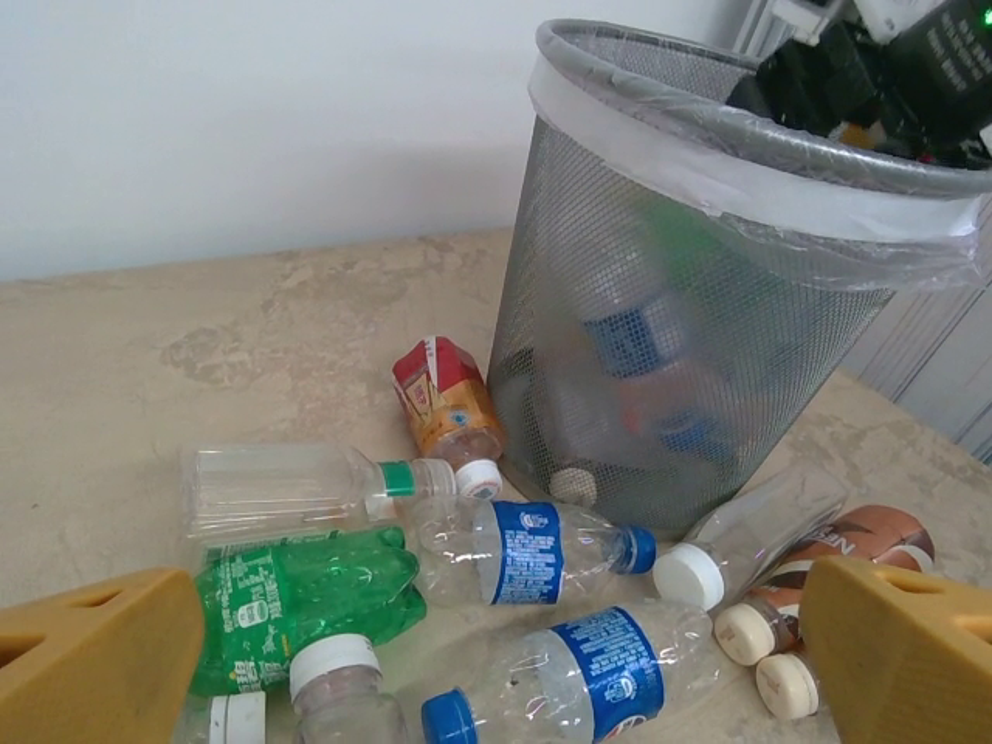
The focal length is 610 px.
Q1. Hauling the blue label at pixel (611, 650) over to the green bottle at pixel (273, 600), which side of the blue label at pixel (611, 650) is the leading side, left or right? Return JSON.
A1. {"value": "left"}

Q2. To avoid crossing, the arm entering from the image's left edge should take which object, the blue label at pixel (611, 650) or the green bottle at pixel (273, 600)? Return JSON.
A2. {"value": "the green bottle"}

